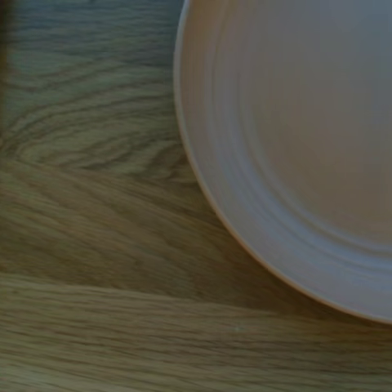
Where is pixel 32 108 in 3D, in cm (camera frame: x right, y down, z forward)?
(-7.4, -4.0, 22.8)

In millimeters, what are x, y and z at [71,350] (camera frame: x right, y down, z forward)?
(-55, 69, 222)

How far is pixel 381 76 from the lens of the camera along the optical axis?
0.214m

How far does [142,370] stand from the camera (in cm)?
21.9

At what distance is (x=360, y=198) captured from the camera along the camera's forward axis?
0.694 ft

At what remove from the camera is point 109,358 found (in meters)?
0.220

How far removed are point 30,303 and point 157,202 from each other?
0.072 meters

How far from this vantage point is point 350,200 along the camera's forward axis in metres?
0.212

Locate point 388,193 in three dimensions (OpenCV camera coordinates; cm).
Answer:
(8.4, -0.1, 21.1)

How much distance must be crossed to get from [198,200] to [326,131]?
6.4 centimetres

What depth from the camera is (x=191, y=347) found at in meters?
0.218

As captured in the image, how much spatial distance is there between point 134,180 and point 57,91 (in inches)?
2.12

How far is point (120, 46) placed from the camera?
0.744ft

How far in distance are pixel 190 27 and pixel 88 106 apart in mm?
58

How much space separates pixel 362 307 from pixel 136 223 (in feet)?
0.340

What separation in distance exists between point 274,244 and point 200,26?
101 millimetres

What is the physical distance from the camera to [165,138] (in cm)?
22.3

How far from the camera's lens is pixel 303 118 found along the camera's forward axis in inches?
8.47
